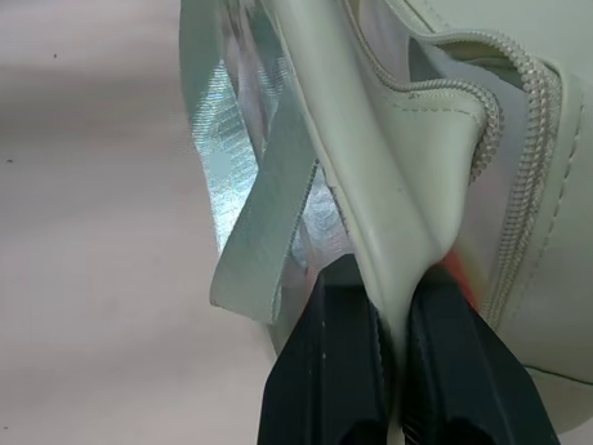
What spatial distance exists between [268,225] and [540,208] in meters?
0.079

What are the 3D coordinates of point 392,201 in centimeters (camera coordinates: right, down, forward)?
(1.5, -0.3, 8.0)

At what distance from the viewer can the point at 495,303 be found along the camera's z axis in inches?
3.75

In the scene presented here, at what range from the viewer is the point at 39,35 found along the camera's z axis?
14.63 inches

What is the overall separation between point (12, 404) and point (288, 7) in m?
0.190

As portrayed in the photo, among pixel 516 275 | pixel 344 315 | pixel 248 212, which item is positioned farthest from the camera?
pixel 248 212

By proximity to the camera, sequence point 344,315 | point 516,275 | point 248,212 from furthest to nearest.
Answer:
point 248,212
point 516,275
point 344,315

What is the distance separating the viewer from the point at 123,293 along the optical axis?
0.776 ft

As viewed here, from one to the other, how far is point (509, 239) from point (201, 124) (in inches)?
6.10

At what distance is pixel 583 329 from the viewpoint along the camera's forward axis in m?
0.103

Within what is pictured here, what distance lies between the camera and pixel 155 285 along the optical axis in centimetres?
23.9

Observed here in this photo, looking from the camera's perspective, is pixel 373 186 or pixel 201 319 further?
pixel 201 319

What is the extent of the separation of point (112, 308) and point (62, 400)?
0.042m

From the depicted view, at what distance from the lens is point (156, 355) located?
0.218 meters

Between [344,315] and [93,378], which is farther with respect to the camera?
[93,378]

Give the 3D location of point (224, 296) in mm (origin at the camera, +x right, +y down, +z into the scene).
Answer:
(-25, 26, 181)

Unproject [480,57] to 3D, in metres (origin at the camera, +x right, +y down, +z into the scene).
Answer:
(0.034, -0.031, 0.093)

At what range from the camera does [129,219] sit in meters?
0.264

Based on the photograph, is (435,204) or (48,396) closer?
(435,204)

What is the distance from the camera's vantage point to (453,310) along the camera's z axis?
7.0cm

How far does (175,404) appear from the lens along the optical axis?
20.5 cm

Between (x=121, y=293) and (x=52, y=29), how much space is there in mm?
242

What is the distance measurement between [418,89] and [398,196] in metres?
0.028
